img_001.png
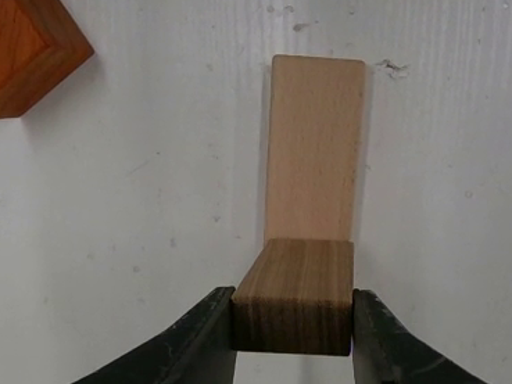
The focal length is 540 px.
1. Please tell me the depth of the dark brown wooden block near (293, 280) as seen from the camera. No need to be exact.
about 0.14 m
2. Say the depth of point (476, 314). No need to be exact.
about 0.19 m
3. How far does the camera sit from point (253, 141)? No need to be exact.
about 0.20 m
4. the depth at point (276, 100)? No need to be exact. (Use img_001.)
about 0.19 m
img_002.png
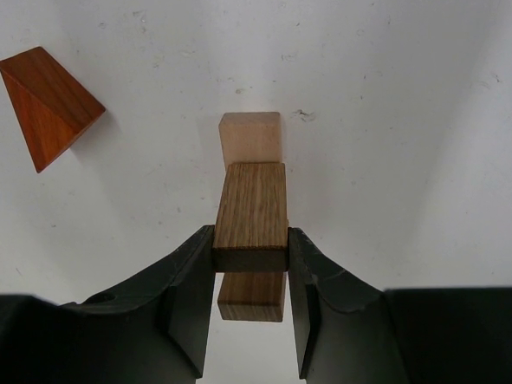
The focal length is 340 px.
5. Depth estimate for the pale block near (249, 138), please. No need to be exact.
about 0.17 m
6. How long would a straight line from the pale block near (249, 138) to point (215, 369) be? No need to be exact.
about 0.29 m
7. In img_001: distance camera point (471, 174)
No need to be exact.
about 0.18 m
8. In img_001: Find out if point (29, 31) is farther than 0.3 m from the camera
no
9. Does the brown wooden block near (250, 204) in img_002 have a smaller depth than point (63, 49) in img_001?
yes
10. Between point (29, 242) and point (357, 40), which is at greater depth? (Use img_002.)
point (29, 242)
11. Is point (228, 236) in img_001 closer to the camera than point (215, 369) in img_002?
yes
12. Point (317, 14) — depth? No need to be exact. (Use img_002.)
about 0.15 m
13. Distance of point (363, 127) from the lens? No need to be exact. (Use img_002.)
about 0.17 m
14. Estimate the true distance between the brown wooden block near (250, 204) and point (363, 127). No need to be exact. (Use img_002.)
about 0.07 m
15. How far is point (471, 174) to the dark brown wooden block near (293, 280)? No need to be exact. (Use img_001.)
about 0.08 m
